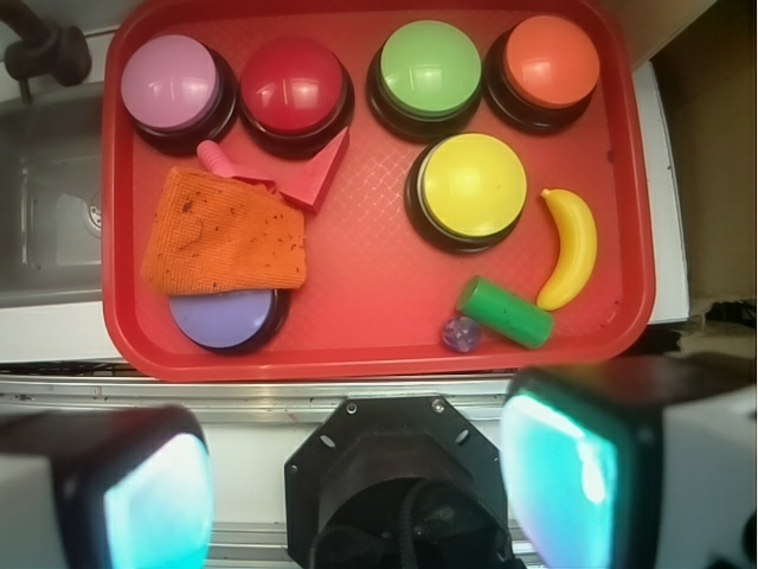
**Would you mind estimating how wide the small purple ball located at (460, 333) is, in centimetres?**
3 cm.

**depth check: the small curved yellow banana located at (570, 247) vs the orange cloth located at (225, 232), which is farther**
The small curved yellow banana.

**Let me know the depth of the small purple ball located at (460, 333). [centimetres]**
27 cm.

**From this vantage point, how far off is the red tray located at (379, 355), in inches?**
11 in.

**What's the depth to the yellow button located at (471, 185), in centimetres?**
26 cm.

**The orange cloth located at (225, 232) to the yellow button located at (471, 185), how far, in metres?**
0.16 m.

